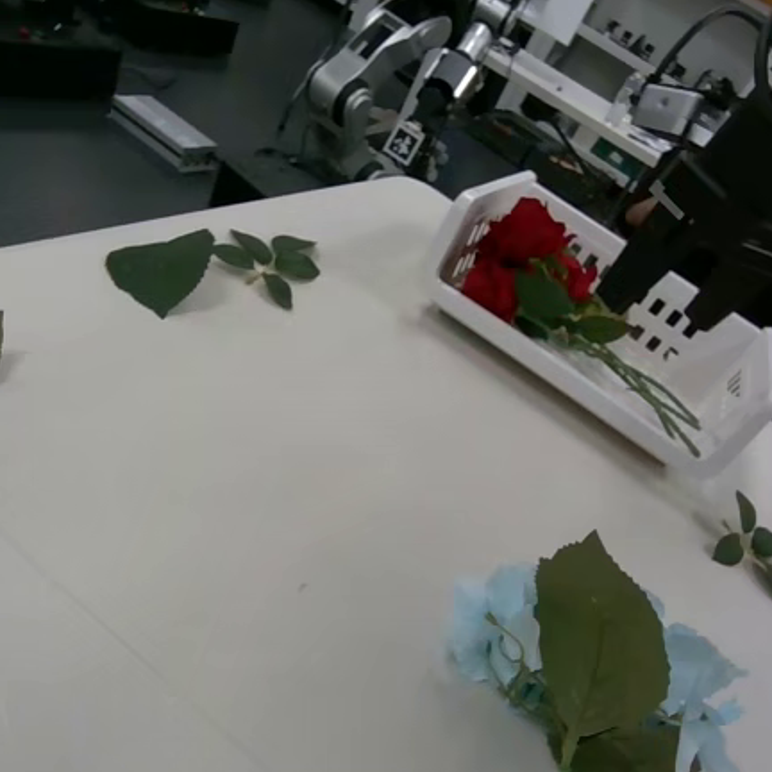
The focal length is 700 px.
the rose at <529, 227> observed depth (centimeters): 70.7
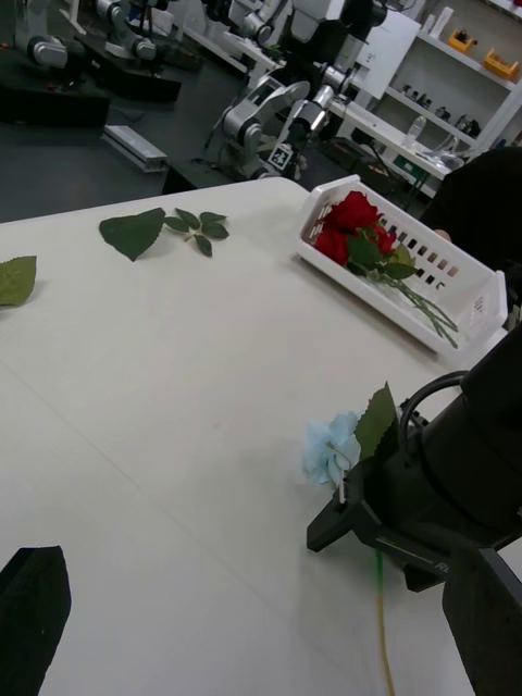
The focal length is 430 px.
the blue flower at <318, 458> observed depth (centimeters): 41.9
